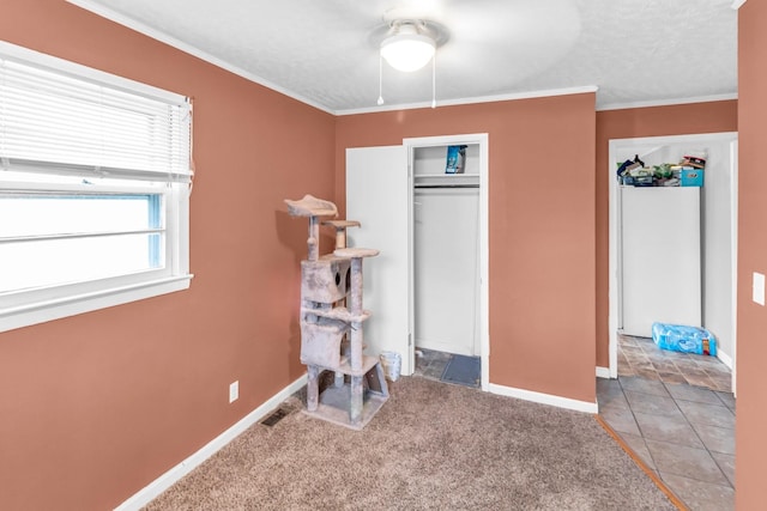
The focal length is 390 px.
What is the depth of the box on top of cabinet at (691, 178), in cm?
417.2
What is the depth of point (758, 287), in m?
1.45
